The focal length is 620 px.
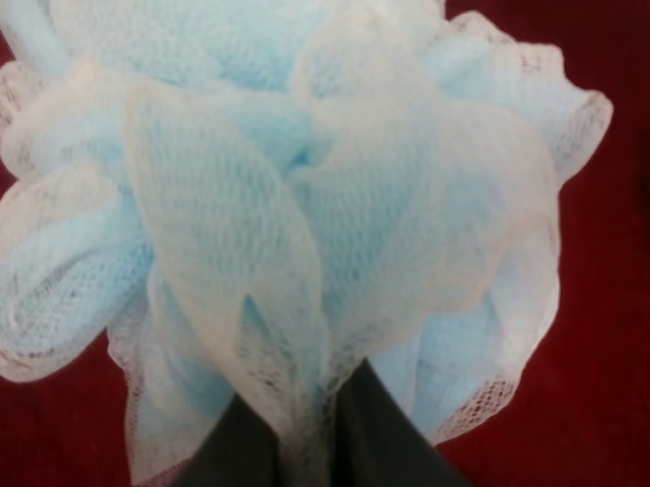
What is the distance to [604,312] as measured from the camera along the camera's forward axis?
31.4 cm

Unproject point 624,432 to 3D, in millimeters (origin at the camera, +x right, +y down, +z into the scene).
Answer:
(133, 80, 286)

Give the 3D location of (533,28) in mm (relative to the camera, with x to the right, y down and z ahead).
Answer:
(130, -146, 405)

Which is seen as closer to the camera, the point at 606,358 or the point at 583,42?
the point at 606,358

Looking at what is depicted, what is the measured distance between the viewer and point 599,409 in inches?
11.46

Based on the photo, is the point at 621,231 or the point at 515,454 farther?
the point at 621,231

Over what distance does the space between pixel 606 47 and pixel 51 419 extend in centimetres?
38.3

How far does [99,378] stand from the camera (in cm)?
31.3

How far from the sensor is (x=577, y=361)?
0.993 feet

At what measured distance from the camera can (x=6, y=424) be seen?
30.4 cm

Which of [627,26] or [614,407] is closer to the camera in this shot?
[614,407]

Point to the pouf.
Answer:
(306, 194)

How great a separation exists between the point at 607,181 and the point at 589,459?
15.5cm

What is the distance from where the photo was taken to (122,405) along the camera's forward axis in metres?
0.306

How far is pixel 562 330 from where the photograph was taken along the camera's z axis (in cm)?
31.1

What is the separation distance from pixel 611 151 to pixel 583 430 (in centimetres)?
16.4

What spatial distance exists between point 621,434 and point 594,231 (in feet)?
0.353

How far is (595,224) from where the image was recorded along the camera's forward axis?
1.110ft
